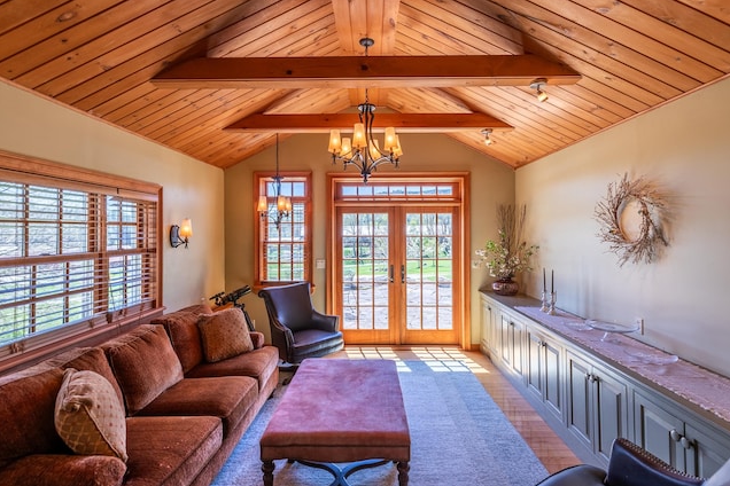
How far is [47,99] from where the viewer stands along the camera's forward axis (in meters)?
2.40

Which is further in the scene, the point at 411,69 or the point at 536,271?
the point at 536,271

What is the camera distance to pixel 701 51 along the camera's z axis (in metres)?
1.95

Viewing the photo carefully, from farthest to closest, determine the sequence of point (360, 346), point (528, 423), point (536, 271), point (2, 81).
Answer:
1. point (360, 346)
2. point (536, 271)
3. point (528, 423)
4. point (2, 81)

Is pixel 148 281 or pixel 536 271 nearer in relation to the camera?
pixel 148 281

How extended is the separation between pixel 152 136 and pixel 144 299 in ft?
5.06

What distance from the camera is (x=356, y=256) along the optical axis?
5.36 metres

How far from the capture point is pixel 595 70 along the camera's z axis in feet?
8.28

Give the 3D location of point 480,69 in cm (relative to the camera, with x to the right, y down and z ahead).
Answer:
(83, -125, 268)

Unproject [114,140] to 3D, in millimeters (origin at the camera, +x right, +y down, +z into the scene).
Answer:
(-2059, -843, 3066)

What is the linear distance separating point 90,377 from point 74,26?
6.14 ft

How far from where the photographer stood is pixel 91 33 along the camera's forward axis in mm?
2090

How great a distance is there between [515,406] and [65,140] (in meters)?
4.24

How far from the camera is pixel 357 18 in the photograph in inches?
115

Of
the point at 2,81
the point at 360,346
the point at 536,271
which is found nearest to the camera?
the point at 2,81

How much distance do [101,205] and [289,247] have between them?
257 cm

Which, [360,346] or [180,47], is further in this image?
[360,346]

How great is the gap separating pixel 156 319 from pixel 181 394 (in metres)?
1.04

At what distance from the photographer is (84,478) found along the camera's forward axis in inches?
61.6

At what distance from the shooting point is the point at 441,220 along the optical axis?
5352mm

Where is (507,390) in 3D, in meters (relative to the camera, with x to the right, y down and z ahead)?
(1.49, 1.53, 3.87)

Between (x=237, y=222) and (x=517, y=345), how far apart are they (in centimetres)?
393

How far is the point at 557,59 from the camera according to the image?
8.61 feet
